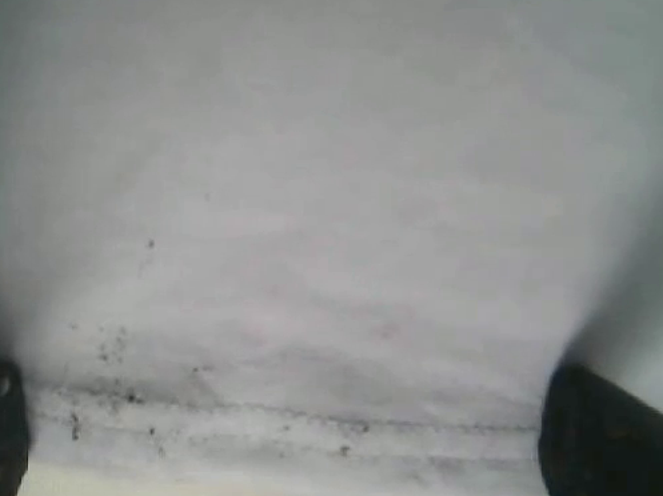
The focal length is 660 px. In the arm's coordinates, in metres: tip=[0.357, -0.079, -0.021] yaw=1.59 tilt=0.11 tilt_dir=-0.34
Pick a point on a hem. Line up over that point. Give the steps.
Hem: at (286, 436)
Where the gripper would land: (280, 405)
Offset right in the picture ≈ 0.002 m
Offset up in the picture ≈ -0.004 m
Picture right, in the arm's axes = (cos(yaw), sin(yaw)) = (cos(1.59), sin(1.59)) = (-0.019, 1.000)
Picture up, in the arm's axes = (-sin(yaw), cos(yaw)) = (-1.000, -0.019)
Move = offset right × picture right + offset up × picture up = 0.002 × (-0.019, 1.000) + (-0.004) × (-1.000, -0.019) = (0.004, 0.002) m
Target = tip + move = (0.357, -0.079) + (0.004, 0.002) = (0.361, -0.077) m
Length of the move = √(0.004² + 0.002²) = 0.004 m
Lined up already (within 0.02 m)? 0.004 < 0.02, so yes
